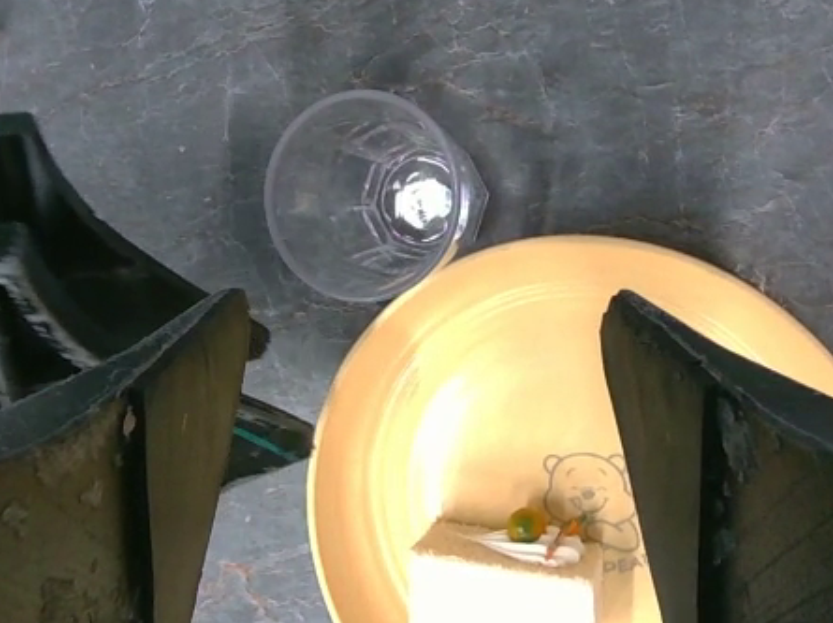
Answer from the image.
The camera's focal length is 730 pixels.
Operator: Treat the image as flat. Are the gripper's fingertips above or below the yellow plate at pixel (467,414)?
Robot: above
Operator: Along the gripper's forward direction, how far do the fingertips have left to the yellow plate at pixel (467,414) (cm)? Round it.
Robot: 4 centimetres
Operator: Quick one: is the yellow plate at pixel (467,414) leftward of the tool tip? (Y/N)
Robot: N
